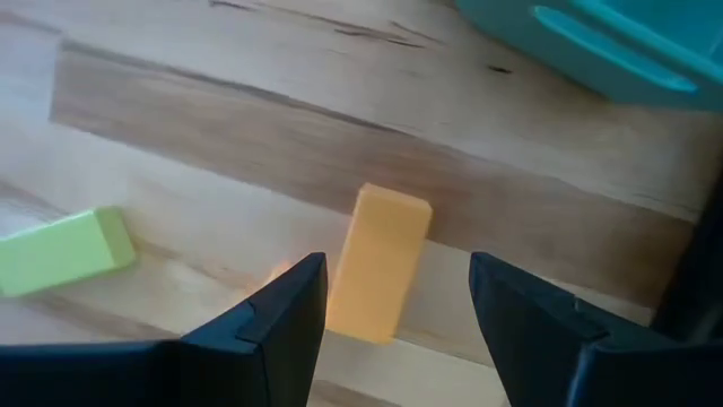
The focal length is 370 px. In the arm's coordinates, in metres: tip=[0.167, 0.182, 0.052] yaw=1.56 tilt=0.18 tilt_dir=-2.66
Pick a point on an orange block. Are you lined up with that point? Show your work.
Orange block: pixel (392, 215)
Where the gripper would land: (403, 231)
Error right in the image ≈ -0.004 m
Error up in the image ≈ 0.007 m
Image right, in the arm's axes = (cos(yaw), sin(yaw)) = (cos(1.56), sin(1.56)) = (0.011, 1.000)
Image up, in the arm's axes = (-sin(yaw), cos(yaw)) = (-1.000, 0.011)
Move = error right × image right + error up × image up = -0.004 × (0.011, 1.000) + 0.007 × (-1.000, 0.011) = (-0.007, -0.004) m
New position = tip + move = (0.167, 0.182) + (-0.007, -0.004) = (0.160, 0.178) m
Length of the move = √((-0.007)² + (-0.004)²) = 0.008 m
Lined up (within 0.02 m)? 0.008 < 0.02, so yes
